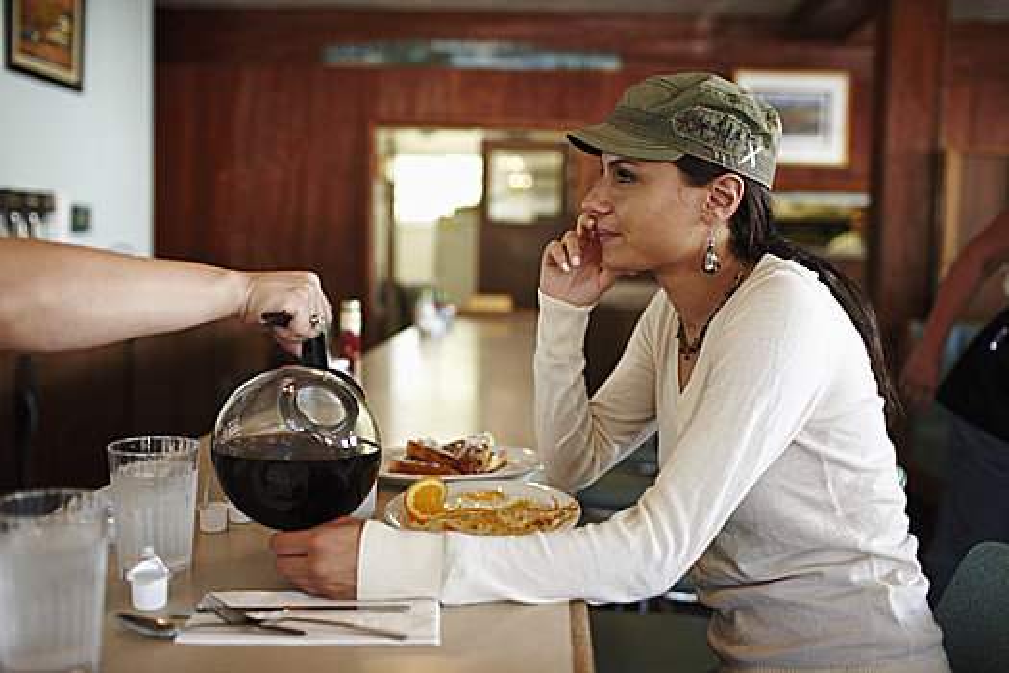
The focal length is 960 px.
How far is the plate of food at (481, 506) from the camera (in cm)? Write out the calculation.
Opposite edges: (384, 506), (582, 512)
Actual size ≈ 26.7 cm
Size in the image = √((582 − 384)² + (512 − 506)²) = 198 px
Distance from the camera = focal length × actual size / size in the image = 960 × 26.7 / 198 = 129.5 cm
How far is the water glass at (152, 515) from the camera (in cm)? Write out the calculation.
Opposite edges: (171, 436), (171, 573)
Actual size ≈ 15.6 cm
Size in the image = 573 − 436 = 137 px
Distance from the camera = focal length × actual size / size in the image = 960 × 15.6 / 137 = 109.3 cm
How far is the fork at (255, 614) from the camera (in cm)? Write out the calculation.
Opposite edges: (198, 606), (299, 621)
Actual size ≈ 10.3 cm
Size in the image = √((299 − 198)² + (621 − 606)²) = 102 px
Distance from the camera = focal length × actual size / size in the image = 960 × 10.3 / 102 = 96.9 cm
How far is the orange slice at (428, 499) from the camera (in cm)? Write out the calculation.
Opposite edges: (423, 476), (423, 523)
Actual size ≈ 6.2 cm
Size in the image = 523 − 476 = 47 px
Distance from the camera = focal length × actual size / size in the image = 960 × 6.2 / 47 = 126.6 cm
